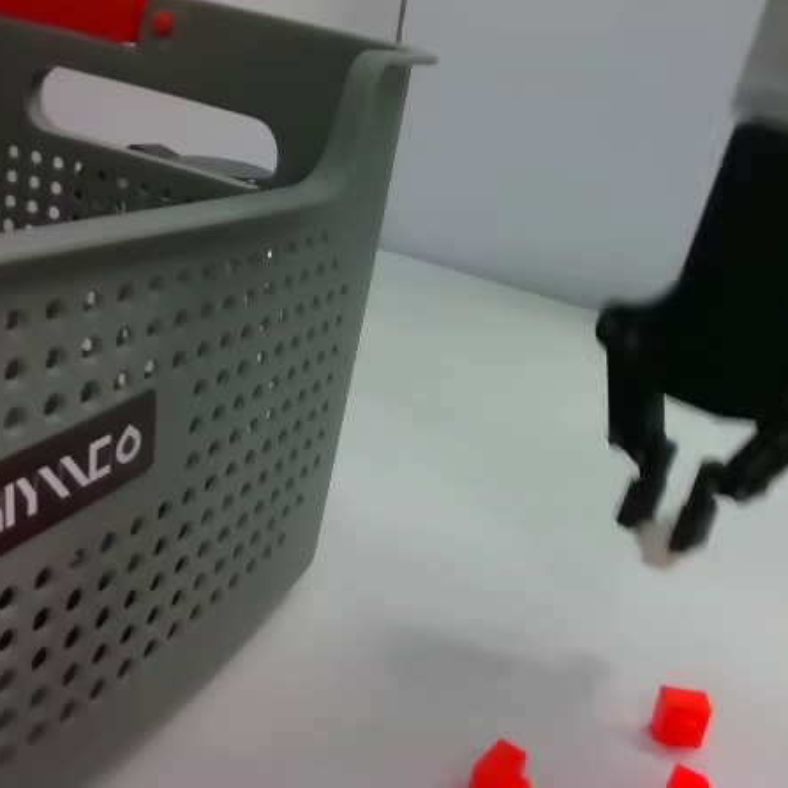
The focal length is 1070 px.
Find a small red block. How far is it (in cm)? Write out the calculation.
Pixel: (683, 713)
Edge pixels: (673, 747), (687, 692)
Apparent size = √((687 − 673)² + (747 − 692)²) = 57 px
Physical size ≈ 1.8 cm
Distance from the camera = focal length × physical size / apparent size = 1070 × 1.8 / 57 = 33.8 cm
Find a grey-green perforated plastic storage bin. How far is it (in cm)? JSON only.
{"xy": [147, 346], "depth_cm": 24.2}
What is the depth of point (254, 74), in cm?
39.3
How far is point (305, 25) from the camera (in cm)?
38.1
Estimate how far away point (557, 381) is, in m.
0.673
